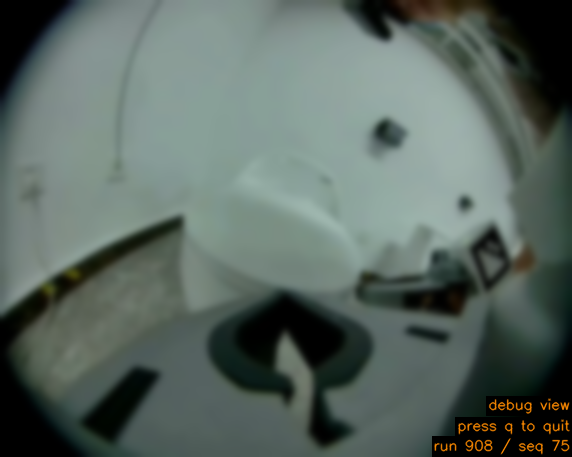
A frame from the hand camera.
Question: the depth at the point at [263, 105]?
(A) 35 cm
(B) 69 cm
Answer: (B)

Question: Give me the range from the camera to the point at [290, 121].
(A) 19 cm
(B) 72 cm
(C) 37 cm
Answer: (B)

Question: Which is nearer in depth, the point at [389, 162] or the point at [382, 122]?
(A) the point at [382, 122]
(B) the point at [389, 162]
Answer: (A)

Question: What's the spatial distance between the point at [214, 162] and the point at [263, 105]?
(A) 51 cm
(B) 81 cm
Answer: (A)

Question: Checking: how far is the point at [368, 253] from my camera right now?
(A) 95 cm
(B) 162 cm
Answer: (A)

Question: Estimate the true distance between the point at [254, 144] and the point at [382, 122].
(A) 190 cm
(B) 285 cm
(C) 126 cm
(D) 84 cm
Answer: (D)

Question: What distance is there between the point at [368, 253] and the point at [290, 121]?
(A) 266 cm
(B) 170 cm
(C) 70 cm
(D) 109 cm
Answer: (D)

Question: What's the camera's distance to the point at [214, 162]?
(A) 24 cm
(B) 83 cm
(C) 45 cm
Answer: (B)

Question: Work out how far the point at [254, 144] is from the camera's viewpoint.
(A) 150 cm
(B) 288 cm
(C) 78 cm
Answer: (C)

